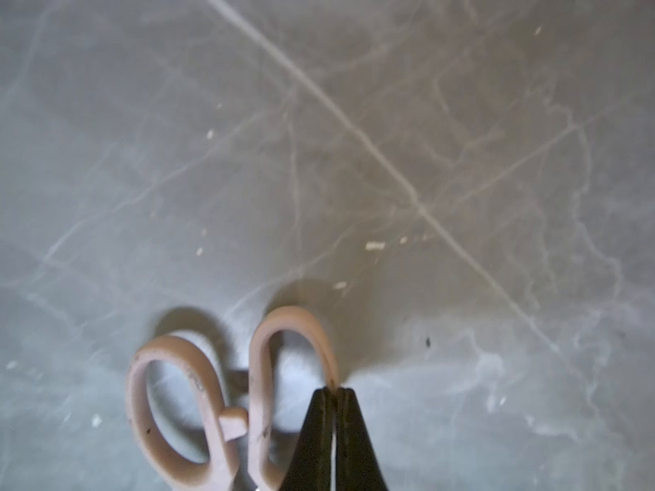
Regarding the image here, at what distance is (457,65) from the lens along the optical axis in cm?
8.3

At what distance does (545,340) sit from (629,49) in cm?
9.4

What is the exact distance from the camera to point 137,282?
9.9cm

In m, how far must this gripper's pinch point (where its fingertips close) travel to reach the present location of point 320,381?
0.02

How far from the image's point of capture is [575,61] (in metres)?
0.08

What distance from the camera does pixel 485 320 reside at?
10.6 cm

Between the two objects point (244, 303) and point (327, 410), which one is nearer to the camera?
point (327, 410)

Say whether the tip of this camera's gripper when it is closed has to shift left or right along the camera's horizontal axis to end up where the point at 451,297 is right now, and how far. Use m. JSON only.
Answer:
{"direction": "right", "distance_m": 0.045}

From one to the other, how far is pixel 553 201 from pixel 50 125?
0.16m

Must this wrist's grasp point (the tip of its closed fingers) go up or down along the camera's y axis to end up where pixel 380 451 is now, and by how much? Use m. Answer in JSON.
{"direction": "down", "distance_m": 0.035}

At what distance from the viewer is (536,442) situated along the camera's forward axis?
0.12 metres

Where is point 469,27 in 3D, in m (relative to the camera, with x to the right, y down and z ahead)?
(0.041, -0.059, 0.081)

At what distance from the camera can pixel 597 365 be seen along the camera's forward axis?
11.1 cm

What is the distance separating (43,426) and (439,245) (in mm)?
173

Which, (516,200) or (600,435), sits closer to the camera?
(516,200)

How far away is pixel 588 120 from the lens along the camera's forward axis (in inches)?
3.45

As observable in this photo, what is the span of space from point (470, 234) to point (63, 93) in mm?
136

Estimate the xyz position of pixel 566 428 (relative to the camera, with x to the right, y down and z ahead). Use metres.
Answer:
(0.104, 0.075, 0.119)

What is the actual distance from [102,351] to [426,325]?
124mm

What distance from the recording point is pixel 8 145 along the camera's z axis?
0.285 ft

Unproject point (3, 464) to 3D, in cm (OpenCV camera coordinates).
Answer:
(-14.0, 8.8, 11.9)

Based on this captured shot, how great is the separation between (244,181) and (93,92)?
5.0cm

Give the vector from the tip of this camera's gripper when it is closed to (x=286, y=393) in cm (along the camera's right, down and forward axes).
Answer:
(-1.8, 0.5, 1.8)

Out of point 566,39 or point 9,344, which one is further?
point 9,344

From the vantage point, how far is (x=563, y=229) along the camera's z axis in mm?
96
